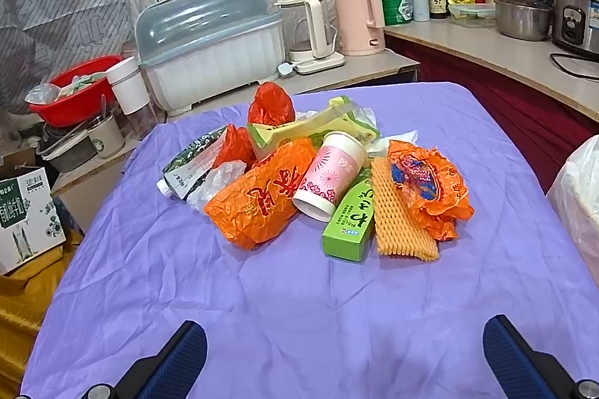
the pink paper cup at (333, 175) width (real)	1.9 inches
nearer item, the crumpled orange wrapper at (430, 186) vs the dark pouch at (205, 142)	the crumpled orange wrapper
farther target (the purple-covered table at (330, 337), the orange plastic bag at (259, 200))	the orange plastic bag
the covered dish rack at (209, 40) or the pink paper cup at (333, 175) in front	the pink paper cup
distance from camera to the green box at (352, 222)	13.3 inches
